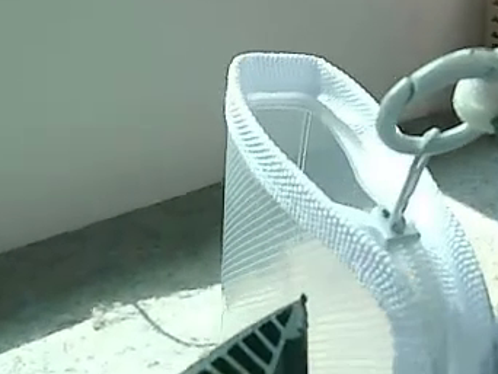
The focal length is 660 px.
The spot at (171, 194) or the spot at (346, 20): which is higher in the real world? The spot at (346, 20) is higher.
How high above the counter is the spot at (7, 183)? It's 5.3 centimetres up.
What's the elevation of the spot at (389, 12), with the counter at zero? Its height is 11.6 centimetres.
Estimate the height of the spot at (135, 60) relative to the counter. It's 12.3 centimetres up.
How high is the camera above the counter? It's 27.7 centimetres up.
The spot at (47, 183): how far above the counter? It's 4.4 centimetres up.
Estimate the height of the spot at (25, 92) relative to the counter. It's 11.7 centimetres up.
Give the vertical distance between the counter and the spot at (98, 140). Its height is 6.8 centimetres.
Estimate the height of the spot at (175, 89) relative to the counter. Its height is 9.4 centimetres.
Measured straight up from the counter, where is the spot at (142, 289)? It's 0.0 centimetres up.
